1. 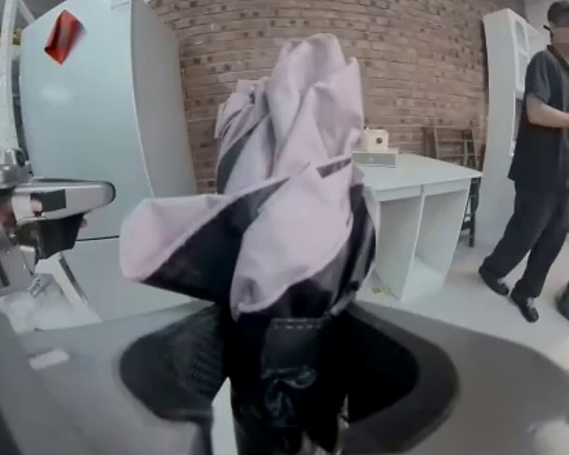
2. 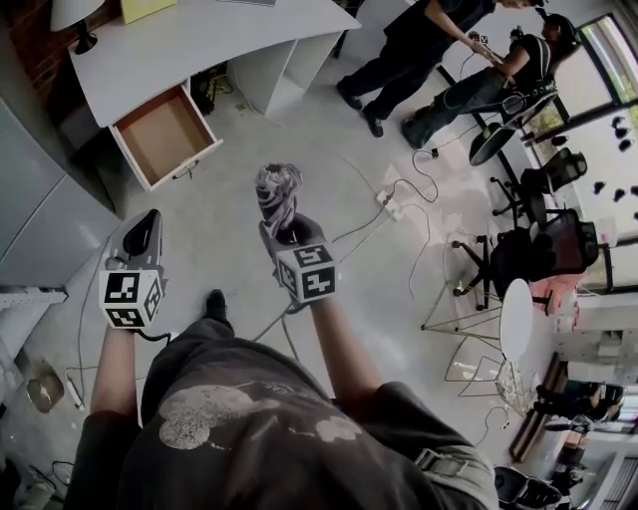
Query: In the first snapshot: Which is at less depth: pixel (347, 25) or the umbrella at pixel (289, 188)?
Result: umbrella at pixel (289, 188)
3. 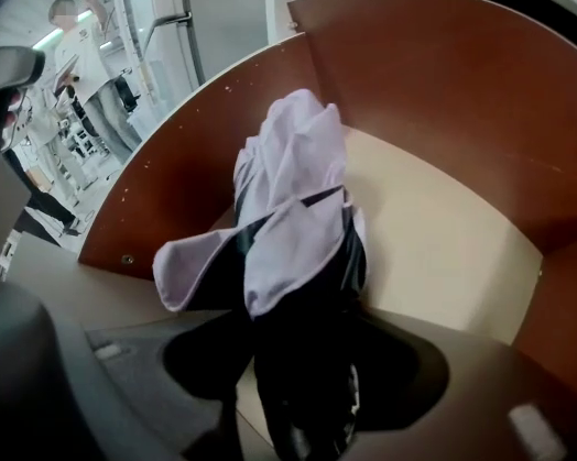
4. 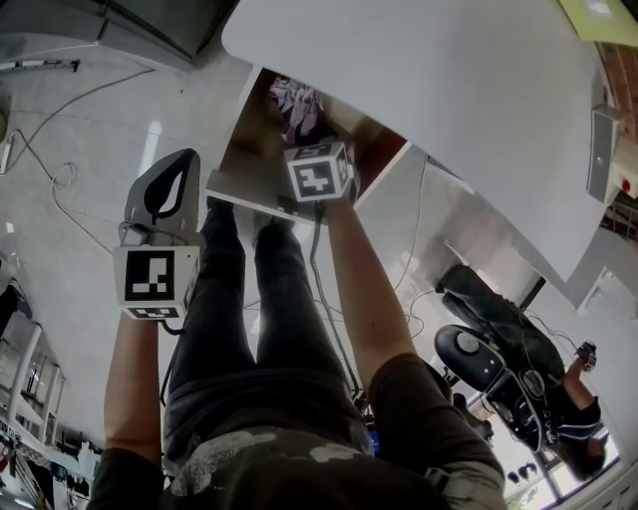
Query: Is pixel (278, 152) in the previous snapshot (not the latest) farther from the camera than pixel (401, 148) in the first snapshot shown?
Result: no
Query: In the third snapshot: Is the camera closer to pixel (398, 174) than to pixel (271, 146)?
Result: no
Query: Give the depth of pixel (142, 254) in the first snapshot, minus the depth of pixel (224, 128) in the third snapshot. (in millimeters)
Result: -40
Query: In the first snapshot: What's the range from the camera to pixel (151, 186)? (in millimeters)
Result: 588
